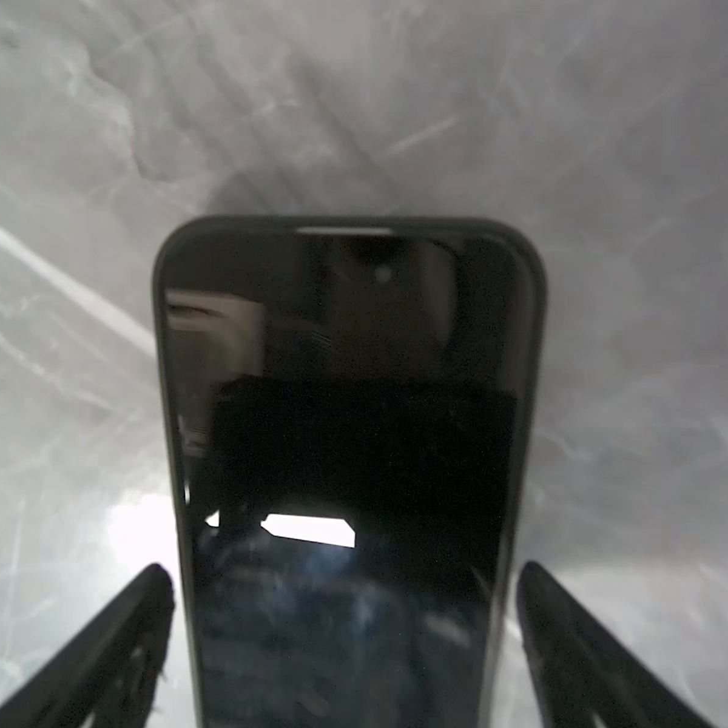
Determine the lateral and vertical displacement of the end effector required to align it with the phone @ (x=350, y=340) in the tool frame. (in mm)
=> right 4, up 54
Along the approach axis only, how far from the fingertips to the phone? (in mm) Number only.
=> 10
